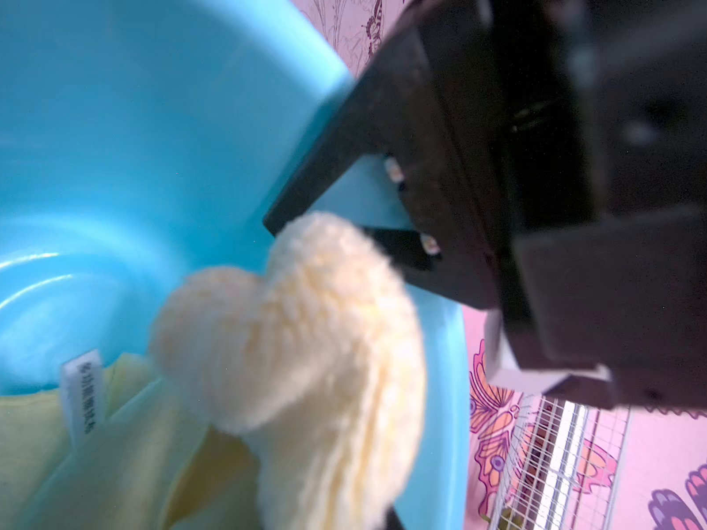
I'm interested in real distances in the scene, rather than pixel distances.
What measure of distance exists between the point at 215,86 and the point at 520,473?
2.043 ft

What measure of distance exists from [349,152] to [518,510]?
601 millimetres

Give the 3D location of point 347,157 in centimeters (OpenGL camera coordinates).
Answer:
(-0.2, 2.3, -6.9)

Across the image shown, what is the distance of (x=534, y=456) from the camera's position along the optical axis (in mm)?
494

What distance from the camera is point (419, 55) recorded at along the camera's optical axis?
56 mm

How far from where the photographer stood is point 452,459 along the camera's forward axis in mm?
115

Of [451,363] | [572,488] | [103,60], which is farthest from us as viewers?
[572,488]

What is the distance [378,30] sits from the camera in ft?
1.534

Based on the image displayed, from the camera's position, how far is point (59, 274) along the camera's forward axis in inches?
5.12

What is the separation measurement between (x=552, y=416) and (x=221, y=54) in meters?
0.614

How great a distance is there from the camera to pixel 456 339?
111mm

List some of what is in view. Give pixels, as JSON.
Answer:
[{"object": "small printed label", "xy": [79, 389]}, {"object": "cloth", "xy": [304, 330]}]

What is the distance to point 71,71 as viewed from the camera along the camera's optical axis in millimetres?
66

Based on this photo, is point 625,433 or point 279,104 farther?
point 625,433

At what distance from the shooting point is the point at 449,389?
113 millimetres

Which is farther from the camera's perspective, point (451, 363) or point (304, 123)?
point (451, 363)

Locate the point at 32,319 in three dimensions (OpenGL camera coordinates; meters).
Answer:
(-0.149, -0.024, -0.127)
